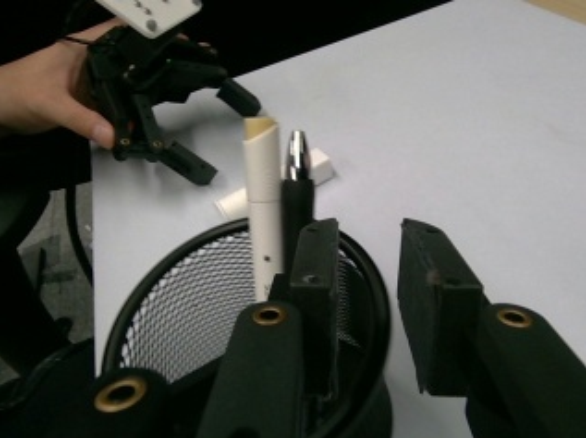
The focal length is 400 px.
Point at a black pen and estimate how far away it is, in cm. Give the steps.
Position in the image: (298, 196)
Endpoints: (281, 202), (313, 202)
Span in pixels = 313 - 281 = 32 px
Actual span ~ 1.0 cm
Depth = focal length * actual span / span in pixels = 400 * 1.0 / 32 = 12.5 cm
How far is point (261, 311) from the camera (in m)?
0.073
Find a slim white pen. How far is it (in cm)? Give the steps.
Position in the image: (261, 130)
Endpoints: (248, 208), (280, 208)
Span in pixels = 280 - 248 = 32 px
Actual span ~ 1.1 cm
Depth = focal length * actual span / span in pixels = 400 * 1.1 / 32 = 13.8 cm
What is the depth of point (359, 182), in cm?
30.0
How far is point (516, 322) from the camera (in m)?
0.067
